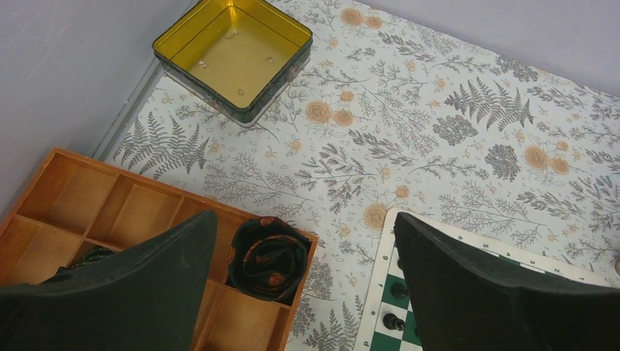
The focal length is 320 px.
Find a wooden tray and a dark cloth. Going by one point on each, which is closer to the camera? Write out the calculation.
Wooden tray: at (121, 206), depth ≈ 40.6 cm
Dark cloth: at (267, 256), depth ≈ 36.3 cm
Comparison: 36.3 < 40.6
Closer to the camera: dark cloth
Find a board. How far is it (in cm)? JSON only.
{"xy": [377, 338], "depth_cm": 39.6}
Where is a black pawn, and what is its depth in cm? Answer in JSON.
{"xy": [392, 322], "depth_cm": 39.2}
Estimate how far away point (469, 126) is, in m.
0.507
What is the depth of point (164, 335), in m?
0.095
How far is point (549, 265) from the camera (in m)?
0.447
